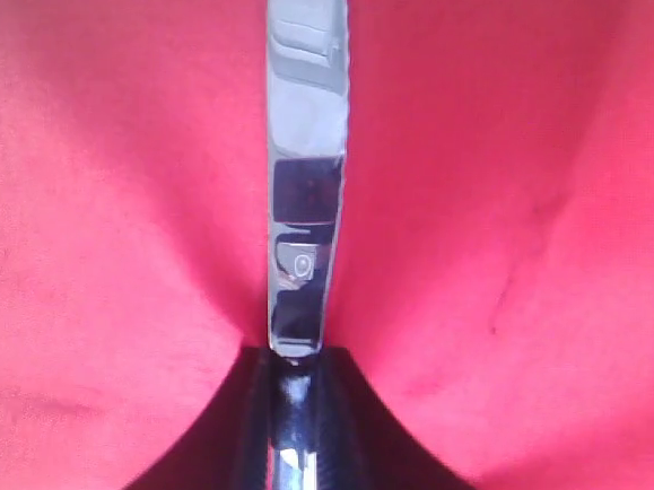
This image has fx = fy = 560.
The red cloth located at 87,384 is on the left or the right of the end effector?
left

In the end effector frame, what up/down move lines me up with the red cloth located at 87,384?
0.2 centimeters up

